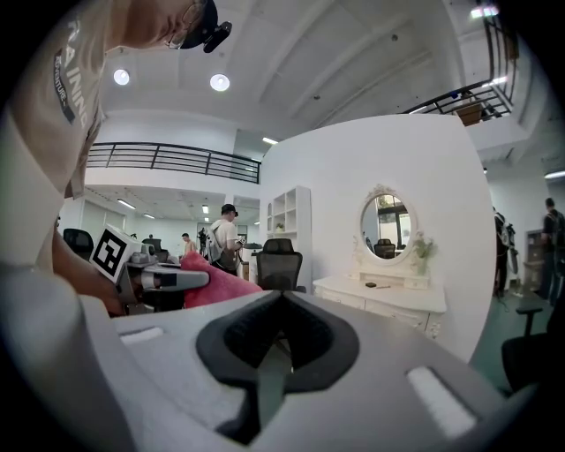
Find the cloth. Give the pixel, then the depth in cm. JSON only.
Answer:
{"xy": [215, 287], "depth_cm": 20.0}

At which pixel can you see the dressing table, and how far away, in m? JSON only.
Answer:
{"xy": [388, 300], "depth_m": 0.629}

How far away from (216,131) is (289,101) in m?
2.66

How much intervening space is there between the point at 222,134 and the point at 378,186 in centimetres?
444.2

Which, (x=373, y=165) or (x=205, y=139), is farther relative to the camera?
(x=205, y=139)

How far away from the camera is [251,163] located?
153.92 inches

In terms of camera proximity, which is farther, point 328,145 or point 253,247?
point 253,247

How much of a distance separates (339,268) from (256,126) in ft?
15.41

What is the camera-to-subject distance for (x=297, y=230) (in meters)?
1.79

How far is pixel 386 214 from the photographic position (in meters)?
1.06

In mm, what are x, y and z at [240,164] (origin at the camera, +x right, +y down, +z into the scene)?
(-1297, -1796, 3640)

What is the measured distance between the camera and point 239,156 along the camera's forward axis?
3640 mm

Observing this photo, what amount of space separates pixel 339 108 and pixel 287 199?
4.66 meters

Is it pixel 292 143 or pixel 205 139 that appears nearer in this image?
pixel 292 143

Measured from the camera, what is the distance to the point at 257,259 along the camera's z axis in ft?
4.96

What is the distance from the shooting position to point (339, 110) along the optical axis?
383.9 cm

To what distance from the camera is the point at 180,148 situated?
2763 mm

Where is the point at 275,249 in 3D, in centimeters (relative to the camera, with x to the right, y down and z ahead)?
(-9.8, 27.8, 150.9)

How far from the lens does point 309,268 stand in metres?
1.82
